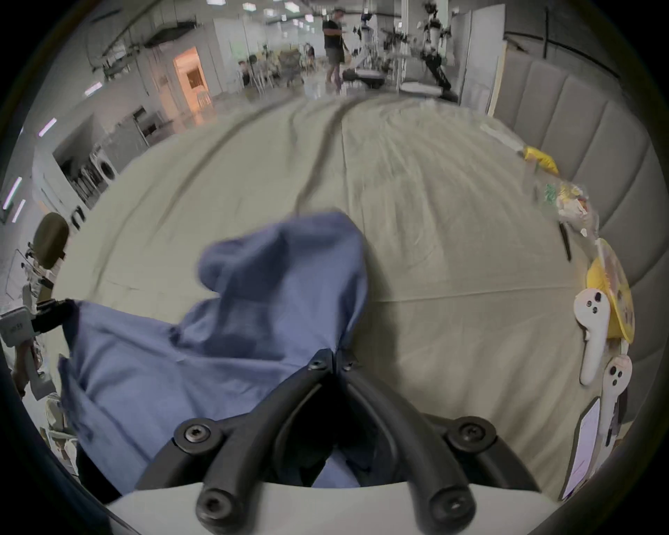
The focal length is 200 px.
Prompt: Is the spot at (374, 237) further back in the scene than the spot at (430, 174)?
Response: No

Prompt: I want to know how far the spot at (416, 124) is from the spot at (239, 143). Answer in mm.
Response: 399

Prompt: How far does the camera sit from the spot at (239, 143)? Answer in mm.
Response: 351

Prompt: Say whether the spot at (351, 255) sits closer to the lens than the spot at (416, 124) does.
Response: Yes

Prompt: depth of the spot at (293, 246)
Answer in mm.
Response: 162

